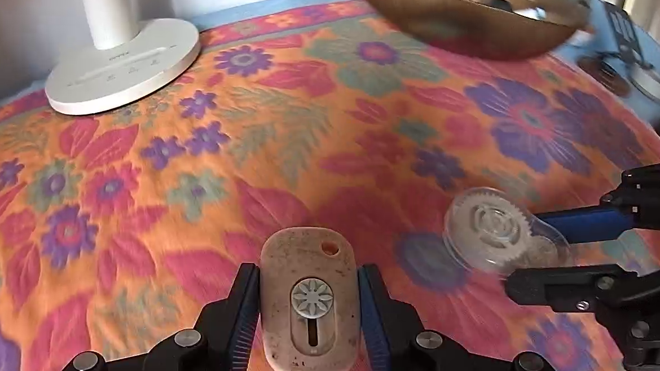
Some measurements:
width of the grey flower dial (cm)?
1.4 centimetres

Distance from the dispenser at [499, 231] to the floral tablecloth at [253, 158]?
1) 8.2 centimetres
2) 13.7 centimetres
2

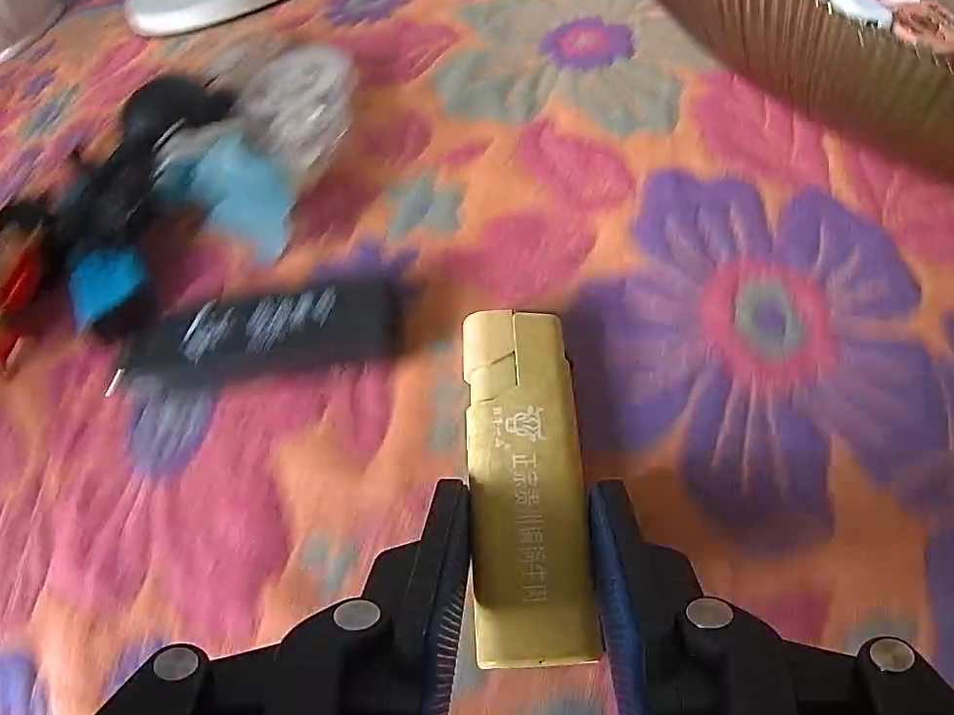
width of the gold lighter?
1) 4.5 centimetres
2) 9.1 centimetres
3) 18.3 centimetres
4) 2.2 centimetres
4

Distance from the flat black card at [272, 328] to the ribbed brown bowl at [761, 44]?
1) 30.1 centimetres
2) 15.1 centimetres
2

